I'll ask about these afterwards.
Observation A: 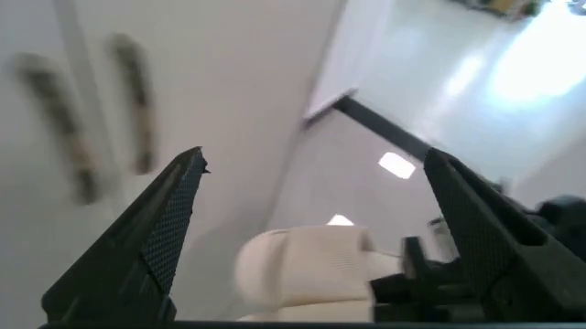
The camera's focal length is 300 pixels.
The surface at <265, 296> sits 0.281 m from the camera.
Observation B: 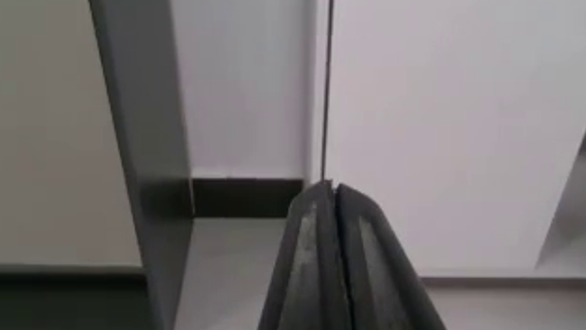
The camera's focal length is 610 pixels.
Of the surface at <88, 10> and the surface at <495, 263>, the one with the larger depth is the surface at <495, 263>.
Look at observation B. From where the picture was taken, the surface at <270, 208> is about 0.907 m away.
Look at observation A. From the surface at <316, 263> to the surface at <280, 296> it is 0.045 m.
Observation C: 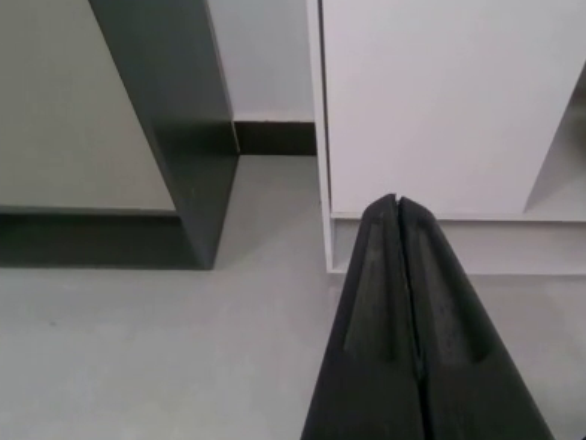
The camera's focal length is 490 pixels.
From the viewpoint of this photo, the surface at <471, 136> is 0.471 m away.
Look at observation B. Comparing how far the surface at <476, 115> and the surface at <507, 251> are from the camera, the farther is the surface at <507, 251>.
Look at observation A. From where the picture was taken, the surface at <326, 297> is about 0.268 m away.
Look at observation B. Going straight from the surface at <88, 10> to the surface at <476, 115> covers 0.327 m.
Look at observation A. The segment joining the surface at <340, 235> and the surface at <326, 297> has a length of 0.060 m.
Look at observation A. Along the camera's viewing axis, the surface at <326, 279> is 0.272 m out.
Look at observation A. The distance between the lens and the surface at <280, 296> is 0.274 m.
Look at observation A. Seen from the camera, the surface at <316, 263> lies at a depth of 0.280 m.
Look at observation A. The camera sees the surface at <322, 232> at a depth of 0.299 m.
